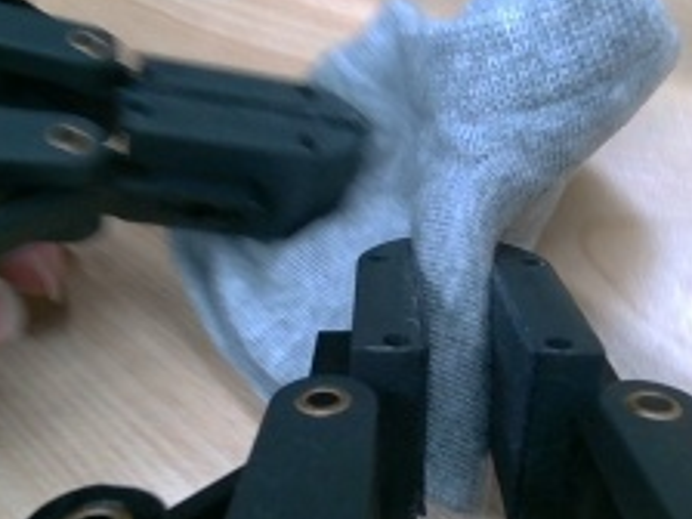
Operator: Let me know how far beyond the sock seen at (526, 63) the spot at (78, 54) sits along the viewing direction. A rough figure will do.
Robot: 1 inch
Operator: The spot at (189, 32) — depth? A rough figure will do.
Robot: 8 inches
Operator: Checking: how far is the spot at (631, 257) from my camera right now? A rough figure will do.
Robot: 5 inches
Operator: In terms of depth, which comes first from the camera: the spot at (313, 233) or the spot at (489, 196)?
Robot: the spot at (489, 196)
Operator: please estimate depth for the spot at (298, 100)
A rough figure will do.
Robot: 4 inches
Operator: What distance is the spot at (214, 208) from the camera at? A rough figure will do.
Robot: 4 inches
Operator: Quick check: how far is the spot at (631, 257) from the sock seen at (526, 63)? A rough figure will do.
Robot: 2 inches
